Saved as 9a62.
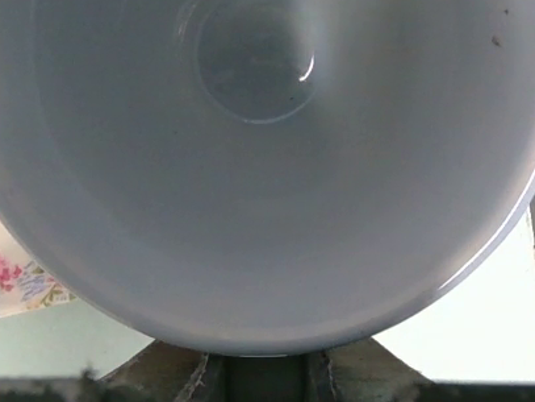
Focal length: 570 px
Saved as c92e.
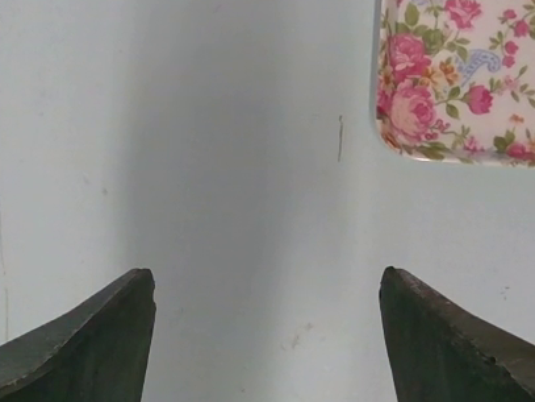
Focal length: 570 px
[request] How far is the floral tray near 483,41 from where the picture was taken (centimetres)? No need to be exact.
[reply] 31cm.
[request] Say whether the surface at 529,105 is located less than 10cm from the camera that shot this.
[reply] No.
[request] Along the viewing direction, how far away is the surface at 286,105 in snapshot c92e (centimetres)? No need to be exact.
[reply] 32cm.
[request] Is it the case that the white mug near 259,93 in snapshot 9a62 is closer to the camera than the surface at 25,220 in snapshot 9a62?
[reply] No.
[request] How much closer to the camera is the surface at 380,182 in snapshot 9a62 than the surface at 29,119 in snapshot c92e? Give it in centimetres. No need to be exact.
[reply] 24cm.
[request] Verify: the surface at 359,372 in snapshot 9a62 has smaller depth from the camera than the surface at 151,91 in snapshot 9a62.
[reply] Yes.
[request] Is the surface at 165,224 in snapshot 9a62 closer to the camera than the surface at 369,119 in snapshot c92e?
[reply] Yes.
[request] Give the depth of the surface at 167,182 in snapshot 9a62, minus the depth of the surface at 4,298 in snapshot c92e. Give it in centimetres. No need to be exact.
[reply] -23cm.
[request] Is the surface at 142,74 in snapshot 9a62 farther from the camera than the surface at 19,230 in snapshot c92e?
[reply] No.
